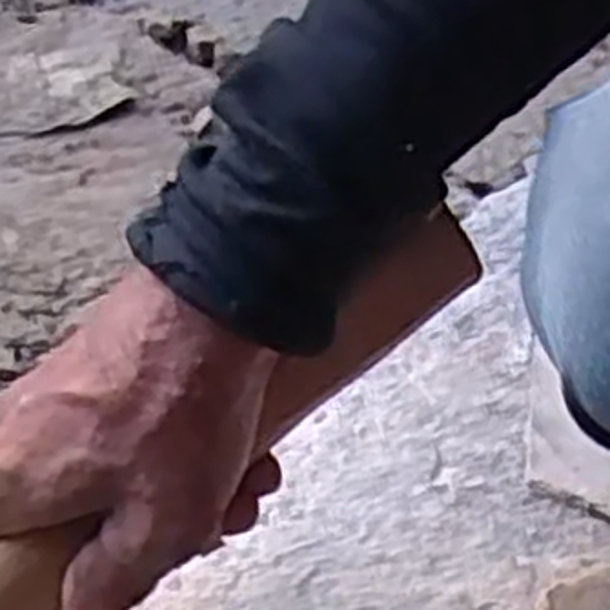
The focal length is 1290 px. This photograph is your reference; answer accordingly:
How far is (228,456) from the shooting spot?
38.2 cm

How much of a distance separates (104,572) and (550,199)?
17.8 cm

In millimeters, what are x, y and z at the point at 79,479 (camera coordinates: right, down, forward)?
(-67, 52, 379)

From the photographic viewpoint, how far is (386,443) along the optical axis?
0.555 meters

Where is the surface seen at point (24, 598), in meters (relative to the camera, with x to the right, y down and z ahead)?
(-0.092, 0.096, 0.416)

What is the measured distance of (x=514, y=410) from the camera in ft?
1.854

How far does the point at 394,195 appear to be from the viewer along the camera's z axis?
0.375 meters

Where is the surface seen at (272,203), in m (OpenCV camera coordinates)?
(-0.009, -0.027, 0.350)

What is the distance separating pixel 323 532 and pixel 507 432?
0.095 meters

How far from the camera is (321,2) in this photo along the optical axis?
368 millimetres

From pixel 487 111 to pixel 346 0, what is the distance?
54 millimetres

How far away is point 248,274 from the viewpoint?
13.93 inches

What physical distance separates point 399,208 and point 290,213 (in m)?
0.042

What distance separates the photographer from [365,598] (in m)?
0.509

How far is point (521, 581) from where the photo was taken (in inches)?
20.27

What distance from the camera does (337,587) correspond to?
0.512m

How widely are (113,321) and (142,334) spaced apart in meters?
0.016
